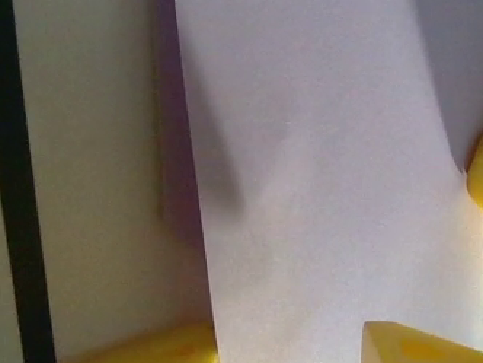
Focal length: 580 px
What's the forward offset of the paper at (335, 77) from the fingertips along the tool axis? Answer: Looks like 25 mm.
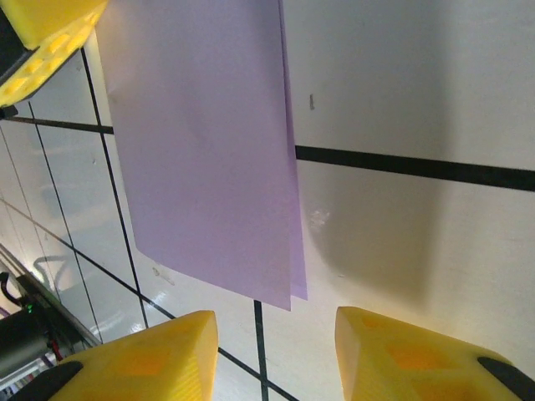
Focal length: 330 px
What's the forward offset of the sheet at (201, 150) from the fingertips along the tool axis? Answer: Looks like 46 mm.
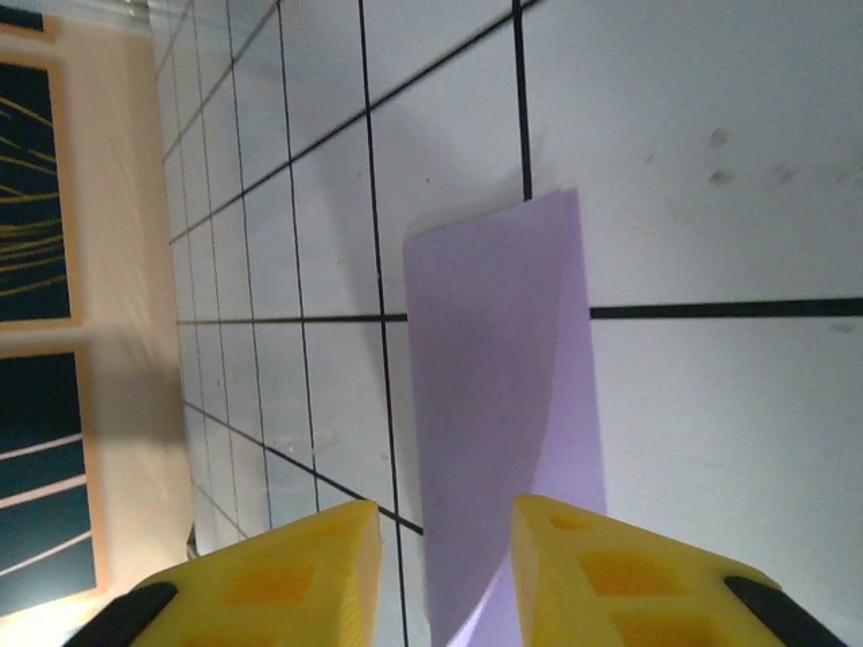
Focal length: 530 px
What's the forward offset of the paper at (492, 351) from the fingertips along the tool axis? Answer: Looks like 106 mm.
